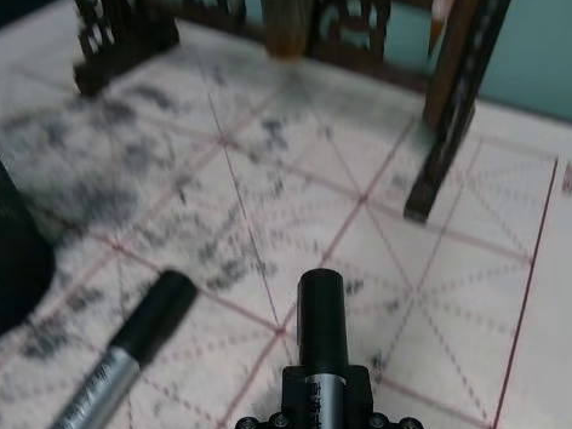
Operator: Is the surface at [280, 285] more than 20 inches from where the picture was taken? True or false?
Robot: False
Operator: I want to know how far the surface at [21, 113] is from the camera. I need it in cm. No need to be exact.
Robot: 31 centimetres
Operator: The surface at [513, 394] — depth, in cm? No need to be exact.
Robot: 19 centimetres
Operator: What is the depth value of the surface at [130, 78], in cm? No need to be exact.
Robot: 33 centimetres
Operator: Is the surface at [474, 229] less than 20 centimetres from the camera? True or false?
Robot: False
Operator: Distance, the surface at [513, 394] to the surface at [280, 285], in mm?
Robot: 110 millimetres
